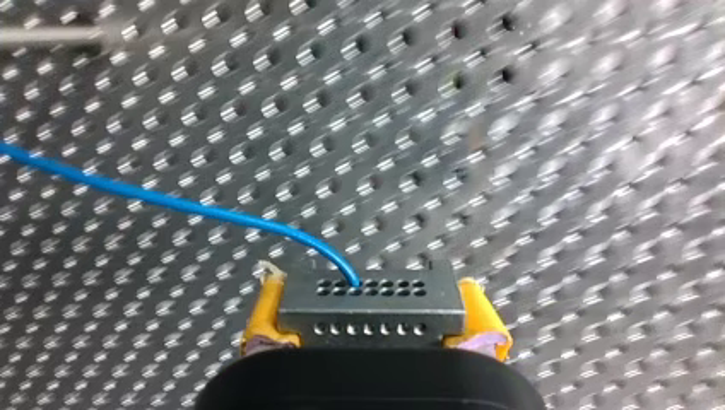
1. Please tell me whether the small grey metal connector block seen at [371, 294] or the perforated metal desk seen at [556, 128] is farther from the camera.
The perforated metal desk
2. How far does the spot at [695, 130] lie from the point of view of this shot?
About 20.6 centimetres
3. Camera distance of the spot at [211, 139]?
About 24.5 centimetres
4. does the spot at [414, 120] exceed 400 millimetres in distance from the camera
No
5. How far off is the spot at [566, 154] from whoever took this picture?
About 21.8 centimetres
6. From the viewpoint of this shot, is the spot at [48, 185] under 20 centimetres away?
No
